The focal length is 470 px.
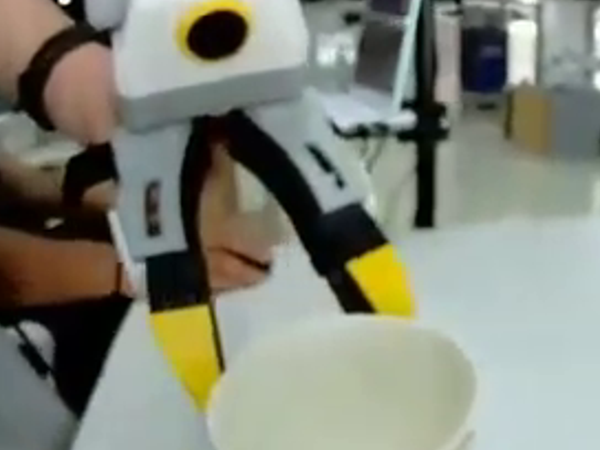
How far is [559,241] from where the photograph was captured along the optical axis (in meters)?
0.543

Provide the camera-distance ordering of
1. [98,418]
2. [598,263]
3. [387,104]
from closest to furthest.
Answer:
[98,418] → [598,263] → [387,104]

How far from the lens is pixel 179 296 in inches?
6.07

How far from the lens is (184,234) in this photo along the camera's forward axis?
168mm

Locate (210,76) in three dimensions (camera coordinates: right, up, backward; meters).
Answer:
(-0.034, 0.056, -0.168)

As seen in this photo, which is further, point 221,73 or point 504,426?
point 504,426

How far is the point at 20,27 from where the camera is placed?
242mm

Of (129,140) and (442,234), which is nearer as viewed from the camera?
(129,140)

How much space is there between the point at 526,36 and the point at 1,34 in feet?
18.520

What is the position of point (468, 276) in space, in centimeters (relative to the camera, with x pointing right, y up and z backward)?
(17.8, -5.3, -47.0)

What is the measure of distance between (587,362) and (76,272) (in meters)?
0.505

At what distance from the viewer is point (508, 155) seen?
460.5 cm

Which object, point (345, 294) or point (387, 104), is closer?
point (345, 294)

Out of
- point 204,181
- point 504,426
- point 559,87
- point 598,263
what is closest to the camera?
point 204,181

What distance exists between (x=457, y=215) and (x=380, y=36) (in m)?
2.654

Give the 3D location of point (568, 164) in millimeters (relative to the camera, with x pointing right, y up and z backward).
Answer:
(2720, 682, -4218)

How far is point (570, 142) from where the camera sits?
4309 mm

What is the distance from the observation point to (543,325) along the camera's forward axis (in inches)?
14.43

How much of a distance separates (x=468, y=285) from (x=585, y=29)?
5462 millimetres

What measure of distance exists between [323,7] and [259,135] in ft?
18.240

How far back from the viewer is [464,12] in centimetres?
497.5

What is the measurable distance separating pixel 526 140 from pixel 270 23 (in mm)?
5117

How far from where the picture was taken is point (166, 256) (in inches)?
6.39
